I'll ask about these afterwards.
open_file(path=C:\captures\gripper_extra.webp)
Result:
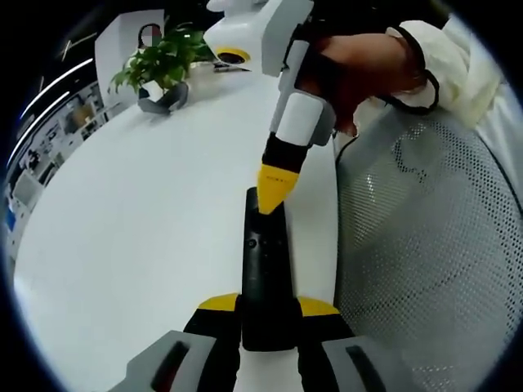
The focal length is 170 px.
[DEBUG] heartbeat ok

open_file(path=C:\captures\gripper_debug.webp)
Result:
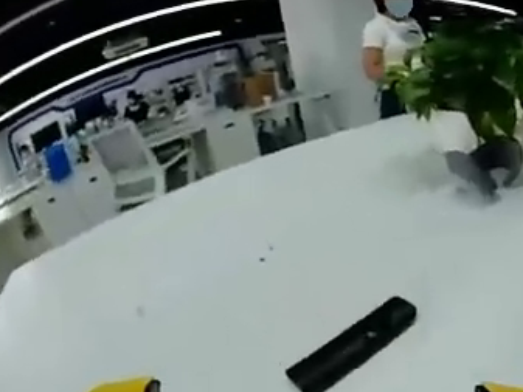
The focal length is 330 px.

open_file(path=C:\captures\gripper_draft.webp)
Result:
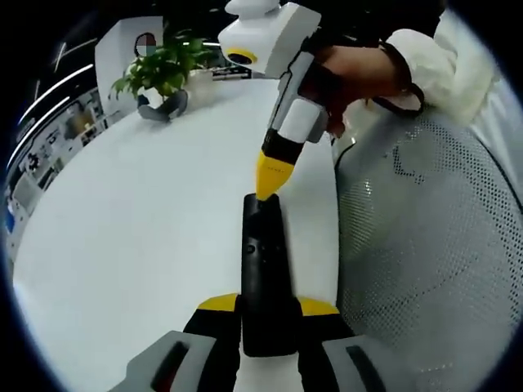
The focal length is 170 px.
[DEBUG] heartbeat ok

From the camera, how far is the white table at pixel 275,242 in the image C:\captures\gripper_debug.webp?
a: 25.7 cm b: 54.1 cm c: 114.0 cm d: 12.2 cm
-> b
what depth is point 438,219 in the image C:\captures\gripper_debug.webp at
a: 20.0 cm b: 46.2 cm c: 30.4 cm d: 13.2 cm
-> b
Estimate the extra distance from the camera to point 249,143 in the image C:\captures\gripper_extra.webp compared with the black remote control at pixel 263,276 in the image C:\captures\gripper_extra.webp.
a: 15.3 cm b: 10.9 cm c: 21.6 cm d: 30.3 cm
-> a
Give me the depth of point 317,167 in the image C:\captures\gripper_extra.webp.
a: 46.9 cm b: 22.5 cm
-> b
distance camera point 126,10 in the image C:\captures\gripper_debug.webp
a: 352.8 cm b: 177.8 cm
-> a
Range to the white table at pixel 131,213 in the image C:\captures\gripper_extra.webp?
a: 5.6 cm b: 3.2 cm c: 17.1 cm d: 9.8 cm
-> c
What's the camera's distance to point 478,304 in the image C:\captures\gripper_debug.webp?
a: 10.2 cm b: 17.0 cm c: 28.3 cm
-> c
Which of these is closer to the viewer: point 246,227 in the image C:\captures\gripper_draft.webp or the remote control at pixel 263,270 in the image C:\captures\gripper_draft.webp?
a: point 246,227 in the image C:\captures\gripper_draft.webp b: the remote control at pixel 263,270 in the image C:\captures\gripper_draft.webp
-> b
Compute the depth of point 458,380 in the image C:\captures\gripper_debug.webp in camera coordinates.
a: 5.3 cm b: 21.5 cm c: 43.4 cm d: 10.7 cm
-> b
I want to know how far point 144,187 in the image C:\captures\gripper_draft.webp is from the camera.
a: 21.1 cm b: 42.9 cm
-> a
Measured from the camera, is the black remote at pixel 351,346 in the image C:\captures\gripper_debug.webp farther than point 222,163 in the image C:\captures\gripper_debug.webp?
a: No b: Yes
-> a
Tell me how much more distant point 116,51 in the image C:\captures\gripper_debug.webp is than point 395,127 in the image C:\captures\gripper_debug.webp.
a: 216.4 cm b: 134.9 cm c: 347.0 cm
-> c
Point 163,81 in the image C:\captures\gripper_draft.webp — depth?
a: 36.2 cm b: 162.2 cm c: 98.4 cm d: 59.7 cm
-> a
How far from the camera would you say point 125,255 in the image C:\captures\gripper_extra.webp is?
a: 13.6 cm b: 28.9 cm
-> a
